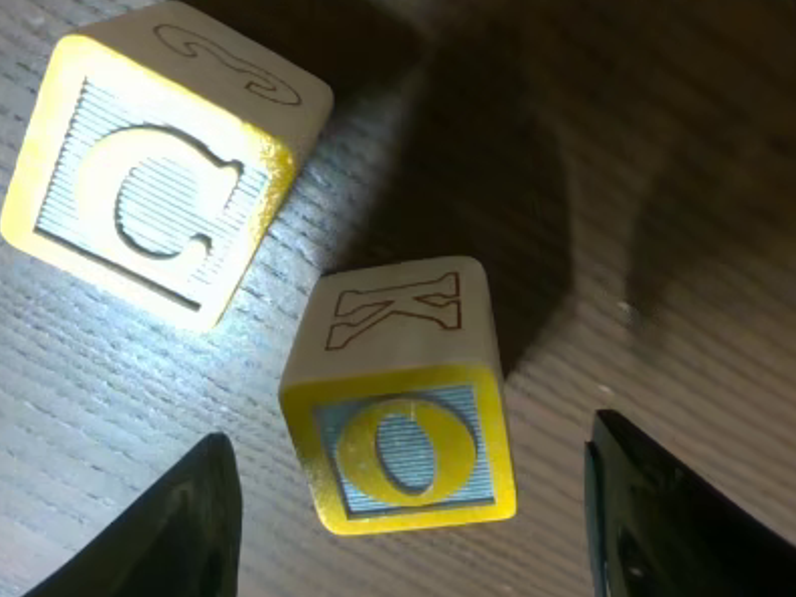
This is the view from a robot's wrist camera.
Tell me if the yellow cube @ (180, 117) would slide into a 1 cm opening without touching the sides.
No
